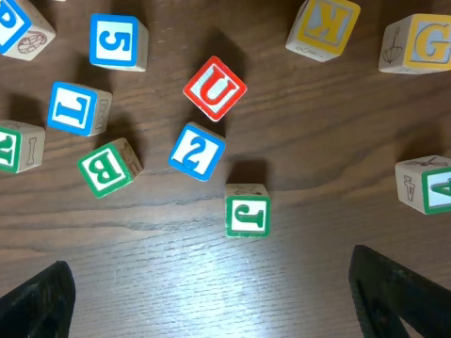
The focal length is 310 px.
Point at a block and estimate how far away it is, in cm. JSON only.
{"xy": [433, 177], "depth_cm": 19.6}
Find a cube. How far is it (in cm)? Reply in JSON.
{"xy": [327, 17], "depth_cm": 18.0}
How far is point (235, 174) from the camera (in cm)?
23.4
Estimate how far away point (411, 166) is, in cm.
21.1
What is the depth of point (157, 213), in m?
0.24
